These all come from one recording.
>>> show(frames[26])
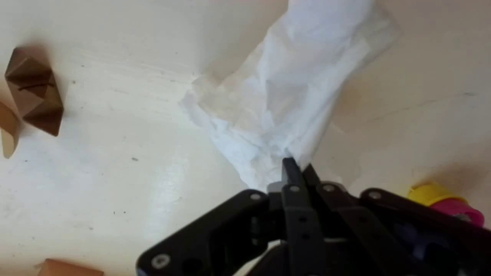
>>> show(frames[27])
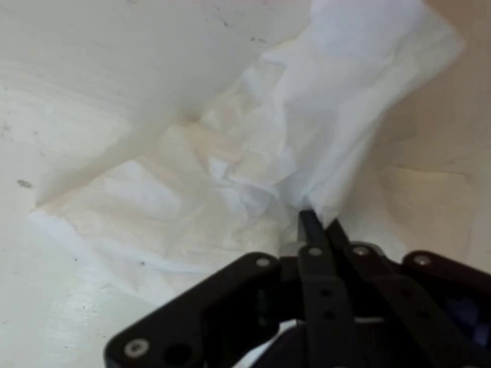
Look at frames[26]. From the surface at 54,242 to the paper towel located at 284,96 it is 309 mm.
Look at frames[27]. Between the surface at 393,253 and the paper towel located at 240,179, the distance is 110 mm.
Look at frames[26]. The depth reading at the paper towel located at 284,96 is 152 mm.
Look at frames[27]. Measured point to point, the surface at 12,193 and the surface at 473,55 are 212 mm apart.
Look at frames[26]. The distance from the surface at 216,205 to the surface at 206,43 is 171 mm.
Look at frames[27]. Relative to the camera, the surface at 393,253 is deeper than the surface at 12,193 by 51 mm.
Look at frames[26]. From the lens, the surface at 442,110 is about 272 mm away.
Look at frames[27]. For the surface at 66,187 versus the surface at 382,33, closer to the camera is the surface at 382,33.
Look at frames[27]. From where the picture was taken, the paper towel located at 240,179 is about 161 mm away.
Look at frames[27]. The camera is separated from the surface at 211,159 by 161 mm.
